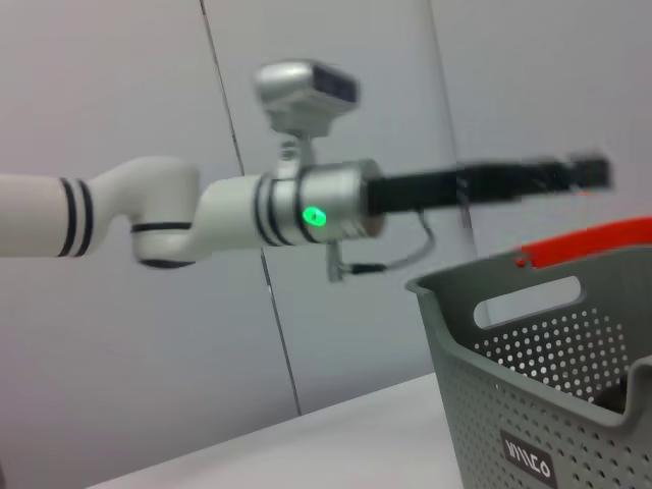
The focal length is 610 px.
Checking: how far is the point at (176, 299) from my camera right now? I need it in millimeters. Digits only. 847
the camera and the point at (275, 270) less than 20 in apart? no
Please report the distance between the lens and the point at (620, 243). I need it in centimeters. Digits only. 57.9
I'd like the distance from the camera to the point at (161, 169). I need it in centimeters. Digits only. 57.3
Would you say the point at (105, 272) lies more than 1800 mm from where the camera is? no
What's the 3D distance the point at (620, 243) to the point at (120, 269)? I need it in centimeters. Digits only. 60.8
